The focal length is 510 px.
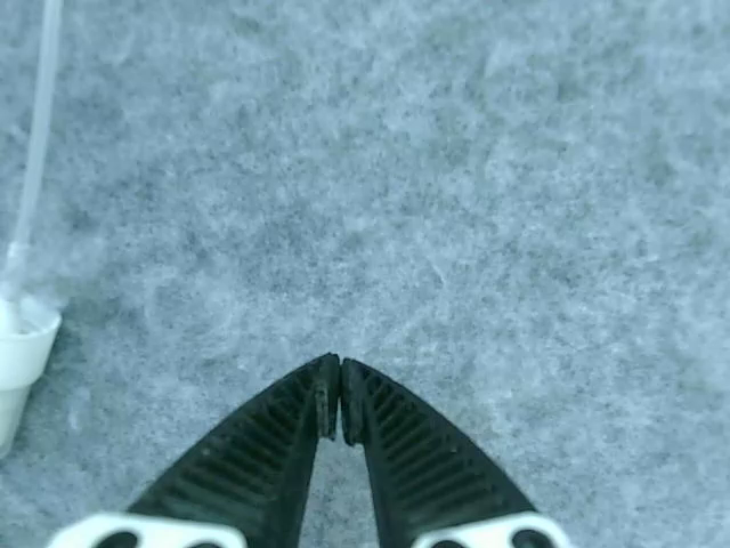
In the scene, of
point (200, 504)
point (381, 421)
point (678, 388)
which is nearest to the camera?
point (200, 504)

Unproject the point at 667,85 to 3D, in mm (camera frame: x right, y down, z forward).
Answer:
(64, -42, 114)

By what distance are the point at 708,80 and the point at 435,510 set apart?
107 millimetres

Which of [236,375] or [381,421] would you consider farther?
[236,375]

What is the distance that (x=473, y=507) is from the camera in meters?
0.082

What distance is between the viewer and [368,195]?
123 millimetres

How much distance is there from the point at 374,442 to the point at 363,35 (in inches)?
3.45

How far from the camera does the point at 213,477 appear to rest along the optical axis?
0.085 metres

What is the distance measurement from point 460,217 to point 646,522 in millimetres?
95

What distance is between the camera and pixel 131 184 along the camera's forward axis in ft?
0.412

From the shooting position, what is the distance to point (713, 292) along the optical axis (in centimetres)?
12.2

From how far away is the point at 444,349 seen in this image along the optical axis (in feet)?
0.424

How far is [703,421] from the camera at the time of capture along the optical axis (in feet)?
0.423

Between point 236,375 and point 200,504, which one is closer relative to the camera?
point 200,504

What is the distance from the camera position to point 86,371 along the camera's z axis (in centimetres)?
13.6

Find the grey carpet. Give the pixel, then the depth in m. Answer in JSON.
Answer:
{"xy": [513, 171], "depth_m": 0.120}

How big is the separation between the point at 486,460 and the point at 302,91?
0.289 ft

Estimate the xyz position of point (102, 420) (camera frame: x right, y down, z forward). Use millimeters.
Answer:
(-75, 39, 139)
